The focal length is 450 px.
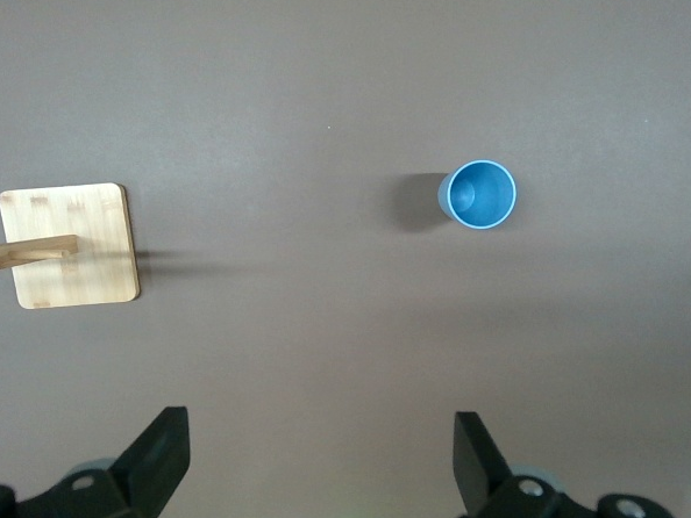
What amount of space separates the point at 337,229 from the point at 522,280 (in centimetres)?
27.4

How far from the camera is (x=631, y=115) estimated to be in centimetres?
61.2

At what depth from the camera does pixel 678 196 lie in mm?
628

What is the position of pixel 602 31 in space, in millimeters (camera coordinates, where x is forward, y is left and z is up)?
(596, -341, 303)

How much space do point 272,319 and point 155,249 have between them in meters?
0.19

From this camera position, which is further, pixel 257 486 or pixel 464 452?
pixel 257 486

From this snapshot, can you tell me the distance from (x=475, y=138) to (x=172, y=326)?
19.46 inches

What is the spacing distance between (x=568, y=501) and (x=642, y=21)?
0.70 m

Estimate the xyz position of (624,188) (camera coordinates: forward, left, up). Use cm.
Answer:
(62.5, -39.1, 9.9)

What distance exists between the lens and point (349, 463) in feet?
2.20

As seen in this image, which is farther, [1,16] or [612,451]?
[612,451]

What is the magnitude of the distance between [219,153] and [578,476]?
0.72 metres

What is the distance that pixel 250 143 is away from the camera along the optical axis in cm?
60.4

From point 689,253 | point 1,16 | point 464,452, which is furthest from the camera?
point 689,253

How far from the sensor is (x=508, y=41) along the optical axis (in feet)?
1.95

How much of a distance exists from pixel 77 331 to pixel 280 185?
0.35m

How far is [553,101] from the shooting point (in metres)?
0.61

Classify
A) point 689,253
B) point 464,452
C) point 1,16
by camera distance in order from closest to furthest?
1. point 464,452
2. point 1,16
3. point 689,253

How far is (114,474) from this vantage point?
0.376 ft

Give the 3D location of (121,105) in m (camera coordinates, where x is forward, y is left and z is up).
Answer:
(0.594, 0.294, 0.202)

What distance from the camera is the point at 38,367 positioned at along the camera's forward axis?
638 mm

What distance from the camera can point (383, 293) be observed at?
63.6 cm

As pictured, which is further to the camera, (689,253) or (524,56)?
(689,253)
